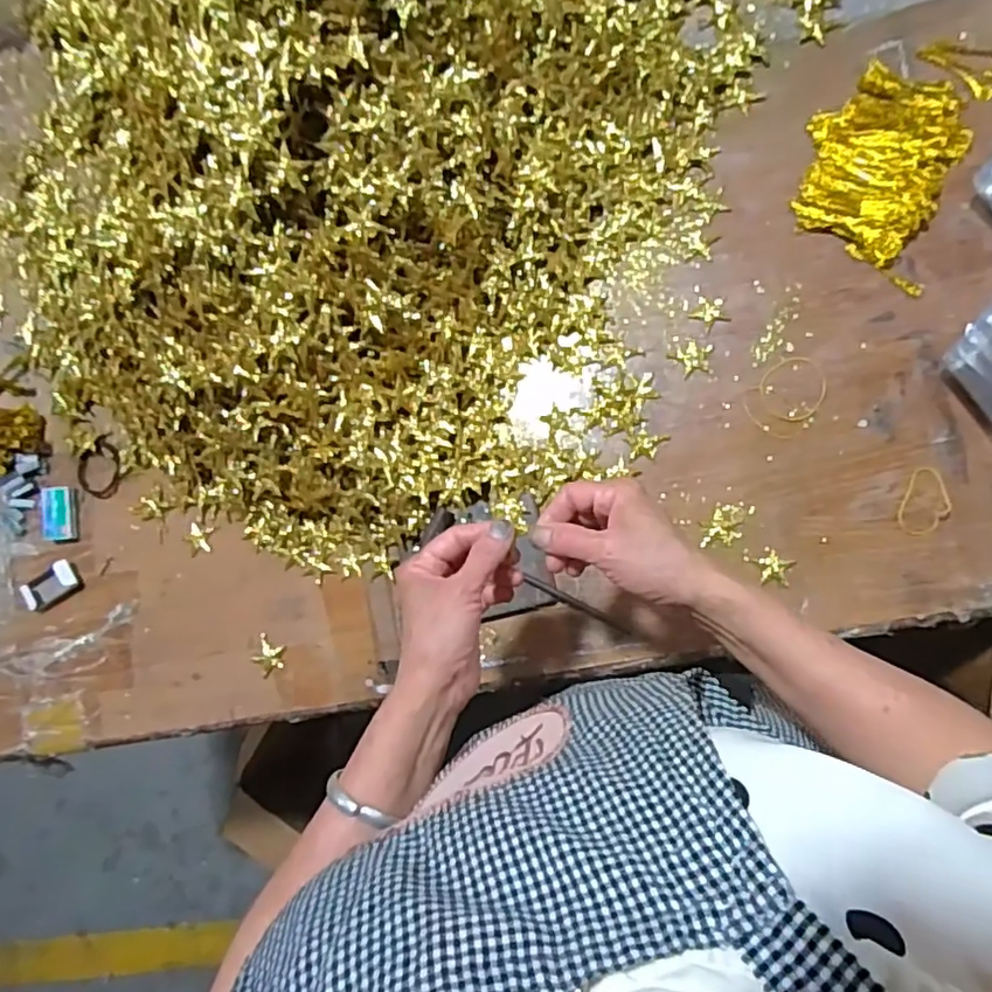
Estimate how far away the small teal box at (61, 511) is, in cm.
67.8
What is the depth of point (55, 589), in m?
0.669
